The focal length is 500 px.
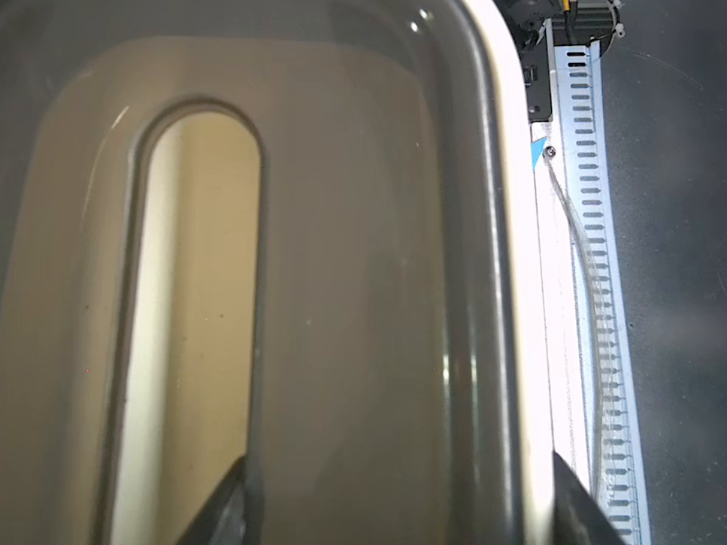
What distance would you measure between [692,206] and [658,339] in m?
0.12

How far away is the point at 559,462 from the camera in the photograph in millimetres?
91

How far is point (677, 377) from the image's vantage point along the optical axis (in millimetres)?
441

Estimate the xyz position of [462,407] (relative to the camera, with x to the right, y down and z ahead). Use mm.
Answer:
(16, 20, 84)

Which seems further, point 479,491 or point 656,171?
point 656,171

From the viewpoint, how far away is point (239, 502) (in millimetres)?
89

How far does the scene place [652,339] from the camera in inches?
17.50

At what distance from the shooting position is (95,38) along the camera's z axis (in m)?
0.09

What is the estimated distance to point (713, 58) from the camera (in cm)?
45.3

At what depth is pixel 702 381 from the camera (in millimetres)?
438

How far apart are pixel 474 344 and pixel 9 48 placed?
94 mm

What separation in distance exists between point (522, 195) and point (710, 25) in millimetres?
540

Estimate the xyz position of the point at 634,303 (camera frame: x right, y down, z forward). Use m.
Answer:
(0.245, 0.025, 0.448)

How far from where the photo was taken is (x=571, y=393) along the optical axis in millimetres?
449

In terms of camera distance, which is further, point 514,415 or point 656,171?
point 656,171

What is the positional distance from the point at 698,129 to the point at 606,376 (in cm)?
23.8

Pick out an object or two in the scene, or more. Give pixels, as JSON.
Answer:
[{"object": "top tissue box", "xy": [357, 222]}]
